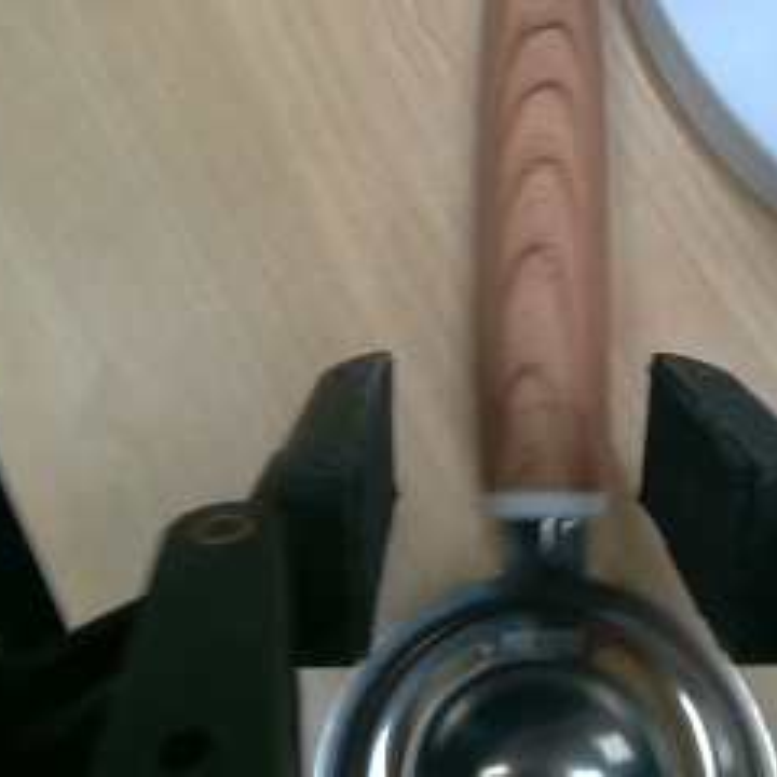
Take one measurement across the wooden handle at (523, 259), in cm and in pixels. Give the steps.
Real size: about 2.1 cm
Edges: (480, 259), (603, 259)
Apparent size = 603 - 480 = 123 px
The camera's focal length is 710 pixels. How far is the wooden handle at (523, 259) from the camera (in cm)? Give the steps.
Distance = focal length * real size / apparent size = 710 * 2.1 / 123 = 12.1 cm
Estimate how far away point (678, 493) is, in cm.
9.0
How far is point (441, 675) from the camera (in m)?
0.12
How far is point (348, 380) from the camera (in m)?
0.10
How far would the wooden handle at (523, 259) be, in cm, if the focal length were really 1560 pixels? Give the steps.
Distance = focal length * real size / apparent size = 1560 * 2.1 / 123 = 26.6 cm
